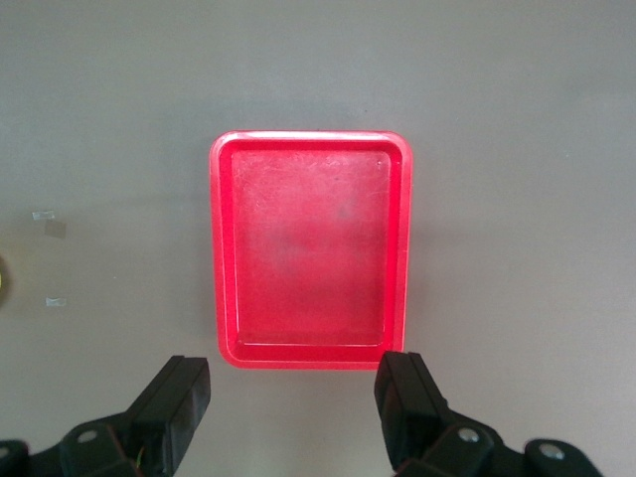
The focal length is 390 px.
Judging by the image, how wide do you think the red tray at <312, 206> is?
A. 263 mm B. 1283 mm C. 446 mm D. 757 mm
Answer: A. 263 mm
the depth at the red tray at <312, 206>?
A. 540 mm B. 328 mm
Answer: A. 540 mm
